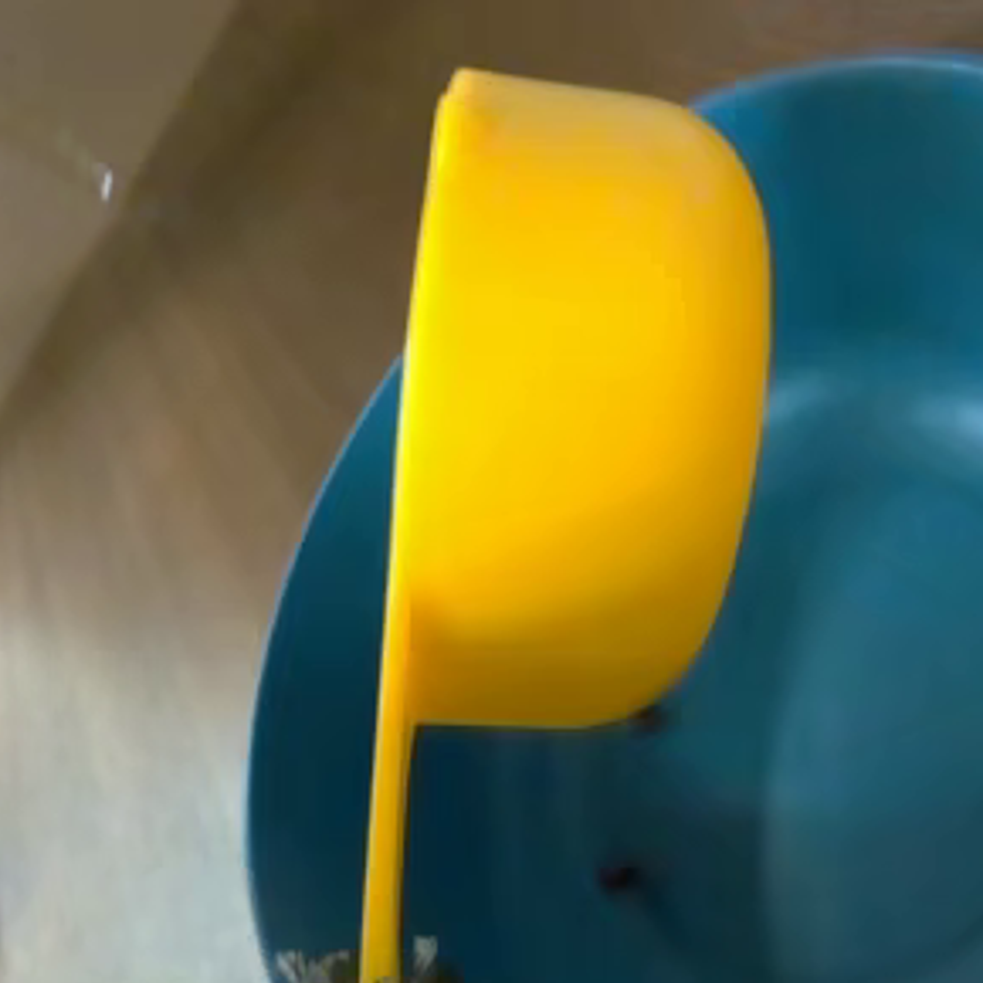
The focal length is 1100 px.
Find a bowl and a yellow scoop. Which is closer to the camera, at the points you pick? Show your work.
Bowl: at (774, 896), depth ~ 18.9 cm
Yellow scoop: at (588, 357), depth ~ 9.8 cm
Comparison: 9.8 < 18.9
Closer to the camera: yellow scoop
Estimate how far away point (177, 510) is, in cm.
55.6
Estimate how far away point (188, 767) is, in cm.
45.0
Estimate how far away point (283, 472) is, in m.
0.481
